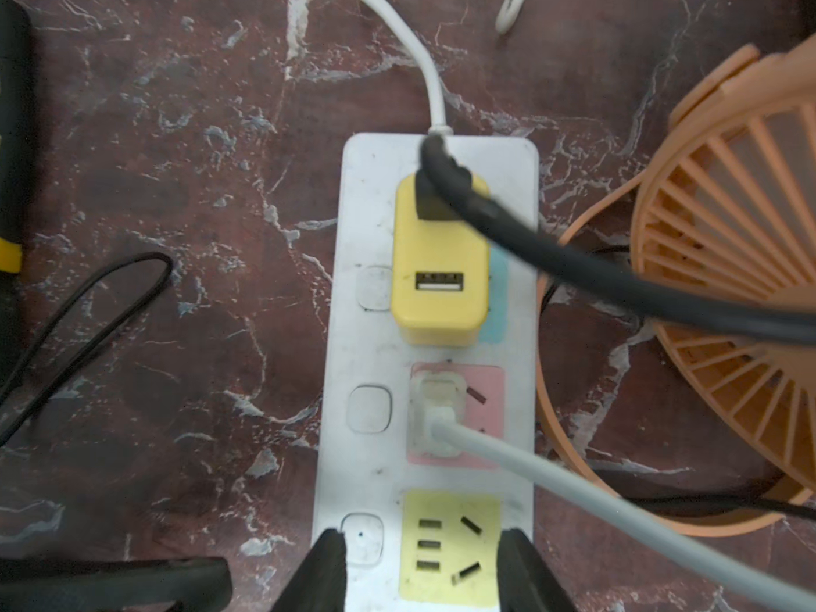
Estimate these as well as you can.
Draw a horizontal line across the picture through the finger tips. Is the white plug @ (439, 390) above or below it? above
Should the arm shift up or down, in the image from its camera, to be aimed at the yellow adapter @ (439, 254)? up
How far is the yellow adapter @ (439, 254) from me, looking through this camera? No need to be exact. about 0.10 m
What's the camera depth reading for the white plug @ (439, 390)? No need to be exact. about 0.14 m
